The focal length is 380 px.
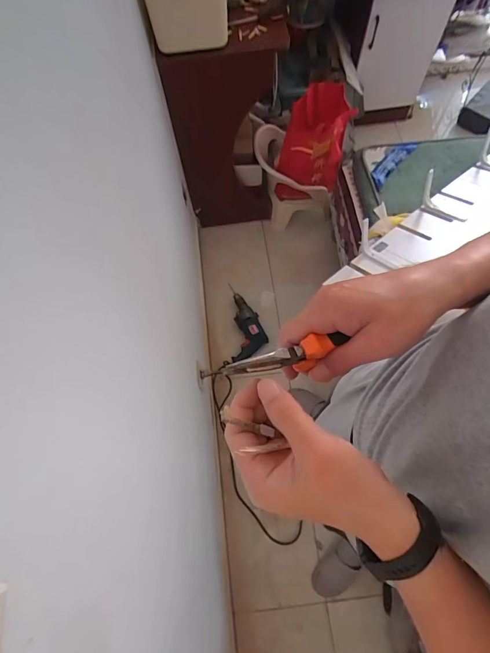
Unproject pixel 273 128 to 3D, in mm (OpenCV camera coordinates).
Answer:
(123, -851, 1614)

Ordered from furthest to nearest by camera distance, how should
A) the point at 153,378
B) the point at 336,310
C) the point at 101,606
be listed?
the point at 153,378 > the point at 101,606 > the point at 336,310

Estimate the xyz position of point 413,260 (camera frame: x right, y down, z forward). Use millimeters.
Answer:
(516, -203, 1154)

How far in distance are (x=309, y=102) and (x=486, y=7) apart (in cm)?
100.4

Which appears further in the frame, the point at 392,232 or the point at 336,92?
the point at 336,92

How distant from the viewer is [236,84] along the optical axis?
1308mm

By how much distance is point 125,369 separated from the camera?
1.73 metres

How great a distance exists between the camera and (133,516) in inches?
54.11

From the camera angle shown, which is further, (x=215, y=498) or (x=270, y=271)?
(x=270, y=271)

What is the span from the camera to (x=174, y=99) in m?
1.38

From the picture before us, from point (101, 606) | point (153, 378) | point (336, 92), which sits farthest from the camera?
point (153, 378)

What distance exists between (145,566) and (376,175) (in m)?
1.57

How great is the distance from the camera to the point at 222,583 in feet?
4.18

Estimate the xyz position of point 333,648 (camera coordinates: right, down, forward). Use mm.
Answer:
(288, 1050, 1228)

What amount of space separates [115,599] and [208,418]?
78.1cm

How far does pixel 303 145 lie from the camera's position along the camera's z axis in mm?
1337

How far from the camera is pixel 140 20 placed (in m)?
1.13

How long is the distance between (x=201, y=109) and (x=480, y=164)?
1040 mm

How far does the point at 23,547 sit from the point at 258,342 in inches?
41.60

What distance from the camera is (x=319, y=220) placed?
179.5cm

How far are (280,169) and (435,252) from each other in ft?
2.23

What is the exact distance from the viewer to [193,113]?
1490mm

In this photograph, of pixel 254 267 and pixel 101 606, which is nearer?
pixel 101 606
